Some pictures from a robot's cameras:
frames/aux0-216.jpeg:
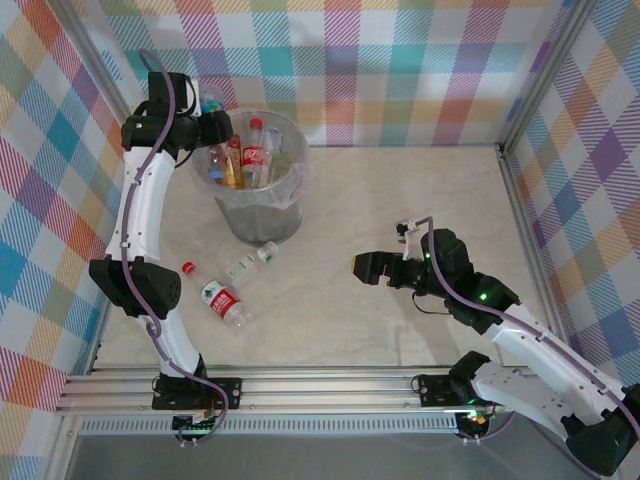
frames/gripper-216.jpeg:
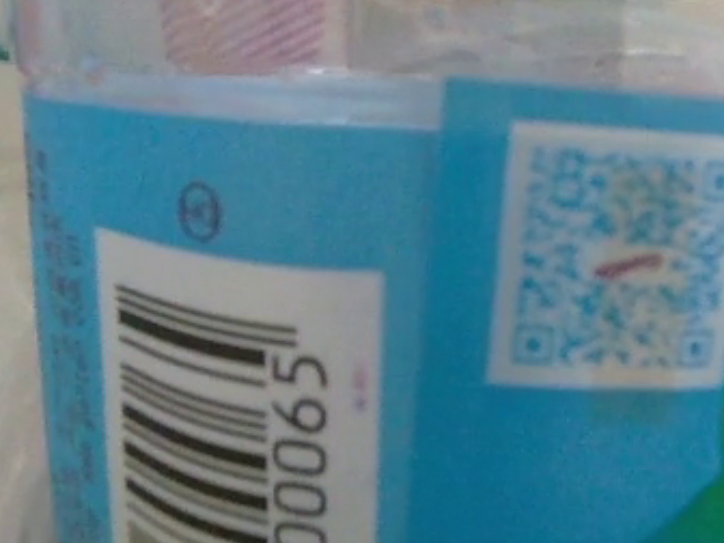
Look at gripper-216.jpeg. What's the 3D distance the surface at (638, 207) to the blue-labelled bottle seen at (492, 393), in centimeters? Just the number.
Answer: 1.4
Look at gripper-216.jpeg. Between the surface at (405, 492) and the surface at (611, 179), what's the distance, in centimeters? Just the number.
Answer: 2.2
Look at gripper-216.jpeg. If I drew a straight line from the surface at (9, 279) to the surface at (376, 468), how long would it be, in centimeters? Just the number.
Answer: 42.7
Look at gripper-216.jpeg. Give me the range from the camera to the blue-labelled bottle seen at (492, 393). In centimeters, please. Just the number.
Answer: 4.9
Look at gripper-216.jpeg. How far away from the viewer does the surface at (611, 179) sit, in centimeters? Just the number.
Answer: 4.7
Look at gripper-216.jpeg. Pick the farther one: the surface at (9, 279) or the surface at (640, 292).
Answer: surface at (9, 279)
